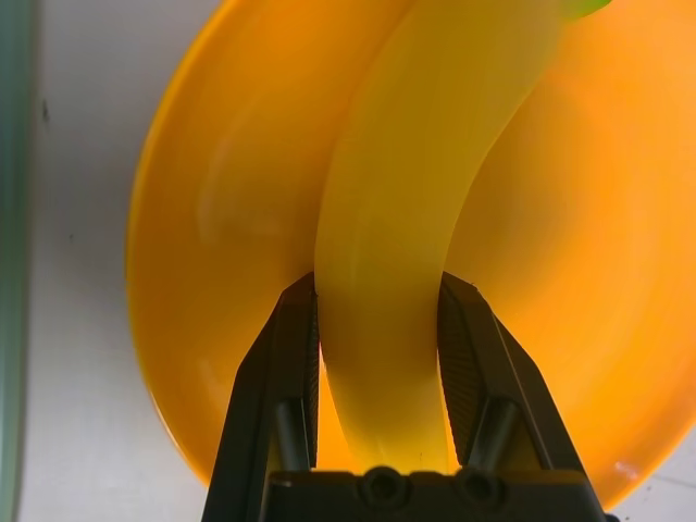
Q: For pixel <580, 347> and pixel <328, 351>, whose distance to the camera is larger?
A: Pixel <580, 347> sits farther back.
Q: Give me the direct distance from pixel <328, 351> to the yellow plate seen at <219, 219>. No need to be exact.
A: My estimate is 5 centimetres.
Q: Depth to pixel <421, 188>, please. No need to be exact.
A: It's roughly 10 centimetres from the lens.
Q: Camera distance of the yellow banana seen at <436, 164>? No need to be exact.
A: Roughly 10 centimetres.
Q: Measure the straight-line distance from pixel <150, 358> to the yellow banana seen at <436, 164>. No need to be exact.
A: 9 centimetres or so.
Q: Where along the depth axis is pixel <150, 358>, counting from the camera? No need to be exact.
A: Somewhere near 11 centimetres.
